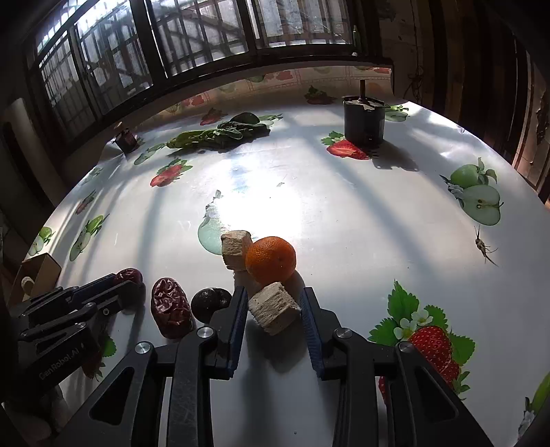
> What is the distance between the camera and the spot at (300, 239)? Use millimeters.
159
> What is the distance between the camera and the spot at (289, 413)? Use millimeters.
83
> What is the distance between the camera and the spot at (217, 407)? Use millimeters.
89
